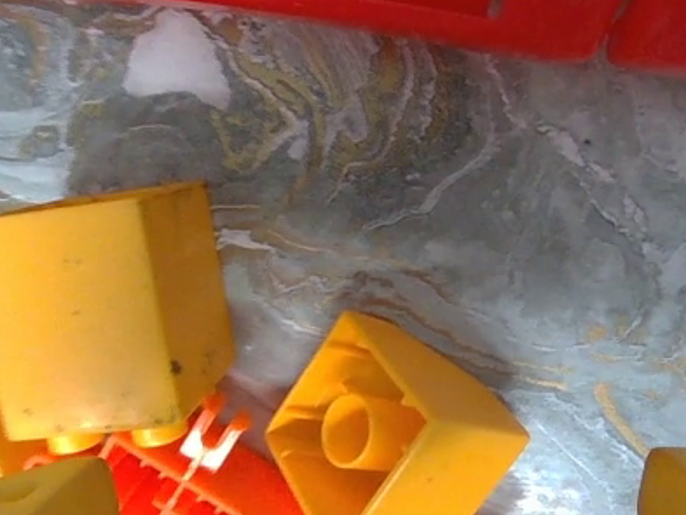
(1) Depth of the point at (449, 416) from the viewer (centimeters)?
Solution: roughly 11.3 centimetres
(2) Depth of the small yellow brick near (391, 461) from the viewer (centimeters)?
Solution: roughly 11.7 centimetres
(3) Depth of the point at (231, 440) from the viewer (centimeters)?
Solution: roughly 12.7 centimetres
(4) Depth of the point at (215, 294) from the viewer (centimeters)?
Solution: roughly 13.6 centimetres
(5) Depth of the point at (494, 82) from the viewer (centimeters)?
Solution: roughly 12.6 centimetres
(6) Depth of the point at (68, 315) from the viewer (centimeters)?
Solution: roughly 11.3 centimetres
(7) From the point at (494, 82), how far is the small yellow brick near (391, 461) (centimeters)?
Solution: roughly 7.1 centimetres
